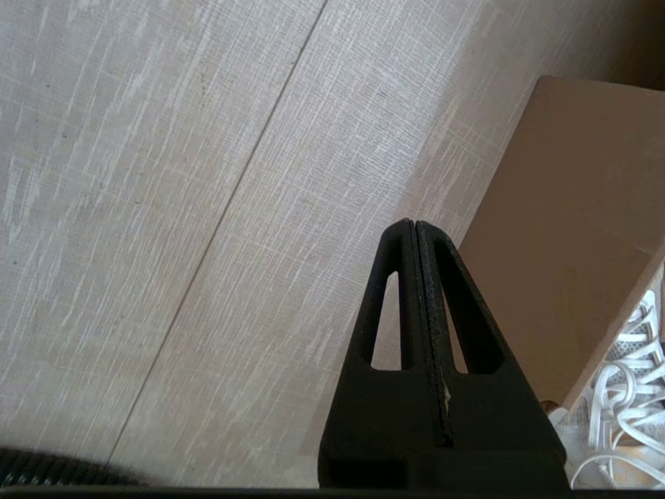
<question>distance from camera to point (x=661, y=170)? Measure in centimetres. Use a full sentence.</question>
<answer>In camera coordinates, point (x=661, y=170) has a depth of 16.2 cm.</answer>
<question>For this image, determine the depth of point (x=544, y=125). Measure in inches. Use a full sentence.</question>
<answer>In camera coordinates, point (x=544, y=125) has a depth of 9.3 in.</answer>
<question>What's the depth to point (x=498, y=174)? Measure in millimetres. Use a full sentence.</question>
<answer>From where the picture was taken, point (x=498, y=174) is about 268 mm away.</answer>
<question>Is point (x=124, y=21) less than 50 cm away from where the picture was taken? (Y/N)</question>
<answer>Y.</answer>
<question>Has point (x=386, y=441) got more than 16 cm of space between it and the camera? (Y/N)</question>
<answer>N.</answer>
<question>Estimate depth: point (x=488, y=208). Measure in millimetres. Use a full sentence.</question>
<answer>Point (x=488, y=208) has a depth from the camera of 271 mm.</answer>
